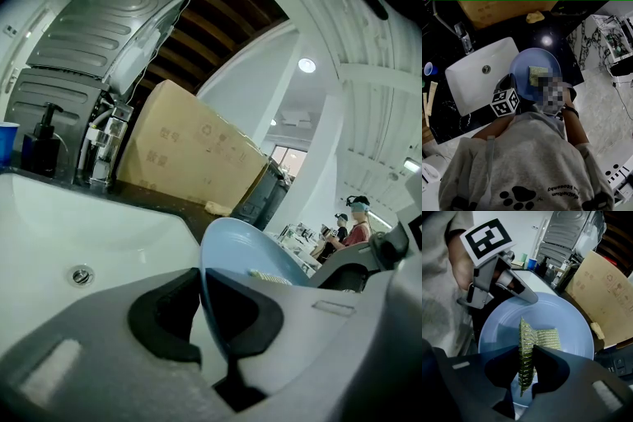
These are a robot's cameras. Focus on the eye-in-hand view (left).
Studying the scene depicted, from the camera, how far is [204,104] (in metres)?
0.282

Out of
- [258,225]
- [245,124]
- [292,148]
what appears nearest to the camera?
[245,124]

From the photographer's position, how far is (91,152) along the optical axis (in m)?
0.405

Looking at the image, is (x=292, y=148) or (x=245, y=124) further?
(x=292, y=148)

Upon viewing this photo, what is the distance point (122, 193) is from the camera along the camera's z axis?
0.805 feet

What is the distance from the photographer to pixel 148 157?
0.302m

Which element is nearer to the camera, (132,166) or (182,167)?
(132,166)

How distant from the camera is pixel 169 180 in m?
0.372

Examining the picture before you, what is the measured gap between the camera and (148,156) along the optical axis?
0.986 feet

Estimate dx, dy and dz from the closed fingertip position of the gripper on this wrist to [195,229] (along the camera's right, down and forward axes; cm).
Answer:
(-3.3, -0.6, 17.5)

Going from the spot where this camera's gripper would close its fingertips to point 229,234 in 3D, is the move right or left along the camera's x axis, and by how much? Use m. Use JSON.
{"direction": "right", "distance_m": 0.028}

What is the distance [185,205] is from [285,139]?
21.014 feet

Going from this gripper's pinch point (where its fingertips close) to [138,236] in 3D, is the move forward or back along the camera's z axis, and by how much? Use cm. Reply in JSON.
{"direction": "forward", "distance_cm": 16.1}

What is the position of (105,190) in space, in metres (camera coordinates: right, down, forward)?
(-0.230, -0.044, 0.217)

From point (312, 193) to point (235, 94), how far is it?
1.214m

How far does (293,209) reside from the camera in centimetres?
121.6

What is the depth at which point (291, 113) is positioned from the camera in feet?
11.387

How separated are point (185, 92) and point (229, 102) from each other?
101.0 centimetres

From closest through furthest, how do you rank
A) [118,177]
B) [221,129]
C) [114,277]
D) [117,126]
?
[117,126] < [114,277] < [118,177] < [221,129]

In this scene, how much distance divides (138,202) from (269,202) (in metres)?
1.494

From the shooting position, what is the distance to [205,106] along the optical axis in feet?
0.940

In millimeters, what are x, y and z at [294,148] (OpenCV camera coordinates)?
(3744, -2733, 4633)

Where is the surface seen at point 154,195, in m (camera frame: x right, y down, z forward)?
(-0.162, -0.046, 0.333)

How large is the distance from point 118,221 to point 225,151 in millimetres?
386

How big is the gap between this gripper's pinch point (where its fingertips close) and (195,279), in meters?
0.020

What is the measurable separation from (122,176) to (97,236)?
0.594ft

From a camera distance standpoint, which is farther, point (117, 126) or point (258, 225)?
point (258, 225)
